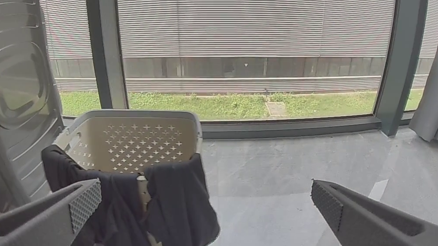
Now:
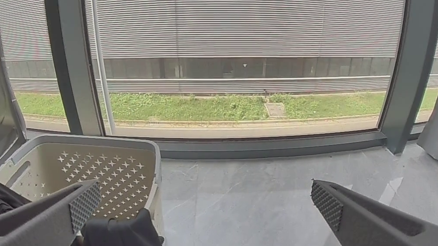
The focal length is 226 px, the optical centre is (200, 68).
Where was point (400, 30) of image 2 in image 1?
[391, 27]
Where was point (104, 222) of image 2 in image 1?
[167, 164]
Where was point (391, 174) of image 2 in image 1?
[386, 153]
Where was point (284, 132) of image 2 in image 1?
[290, 116]
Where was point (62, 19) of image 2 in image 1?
[101, 13]
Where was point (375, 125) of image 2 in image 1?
[370, 112]
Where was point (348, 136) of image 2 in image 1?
[346, 121]
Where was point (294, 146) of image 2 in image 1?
[299, 127]
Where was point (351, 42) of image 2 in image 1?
[348, 37]
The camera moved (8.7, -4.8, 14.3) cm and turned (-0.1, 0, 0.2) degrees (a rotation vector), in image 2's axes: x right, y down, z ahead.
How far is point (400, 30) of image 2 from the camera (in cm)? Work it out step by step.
Match in image 1: (391, 27)
Lens distortion: too large to triangulate
Depth by eye ≈ 83.5 cm
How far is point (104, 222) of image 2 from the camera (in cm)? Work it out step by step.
Match in image 1: (167, 164)
Lens distortion: too large to triangulate
Depth by eye ≈ 30.4 cm
